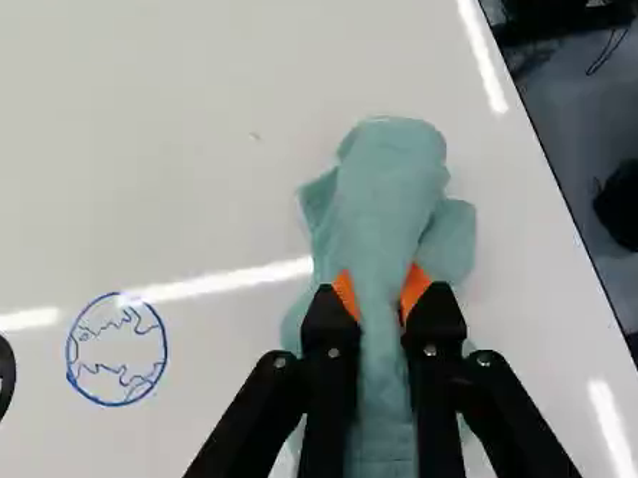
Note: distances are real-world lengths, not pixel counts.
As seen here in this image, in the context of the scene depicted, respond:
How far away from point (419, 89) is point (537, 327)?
23.1 cm

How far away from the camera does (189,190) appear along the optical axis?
0.327 metres

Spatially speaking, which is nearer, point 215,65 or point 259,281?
point 259,281

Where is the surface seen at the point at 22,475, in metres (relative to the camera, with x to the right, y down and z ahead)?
(-0.214, 0.172, 0.293)

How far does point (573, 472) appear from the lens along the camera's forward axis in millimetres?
82

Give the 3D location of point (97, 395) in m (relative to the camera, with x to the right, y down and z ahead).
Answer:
(-0.164, 0.117, 0.297)

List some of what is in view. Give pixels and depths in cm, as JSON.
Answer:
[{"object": "green towel", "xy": [386, 202], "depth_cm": 18.5}, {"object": "blue drawn circle", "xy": [117, 349], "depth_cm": 30.3}]

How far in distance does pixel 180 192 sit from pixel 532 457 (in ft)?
1.034

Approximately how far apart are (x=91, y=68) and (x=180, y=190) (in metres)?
0.182

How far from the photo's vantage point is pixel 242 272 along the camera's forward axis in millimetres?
299

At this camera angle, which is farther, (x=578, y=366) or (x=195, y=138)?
(x=195, y=138)

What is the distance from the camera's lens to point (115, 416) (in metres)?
0.290

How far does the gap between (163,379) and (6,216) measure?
21.7 centimetres

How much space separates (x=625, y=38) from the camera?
106.6 centimetres

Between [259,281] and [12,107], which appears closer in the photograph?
[259,281]

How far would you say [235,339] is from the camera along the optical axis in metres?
0.287

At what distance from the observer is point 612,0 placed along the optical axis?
1.063m

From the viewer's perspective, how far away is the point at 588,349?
0.231m
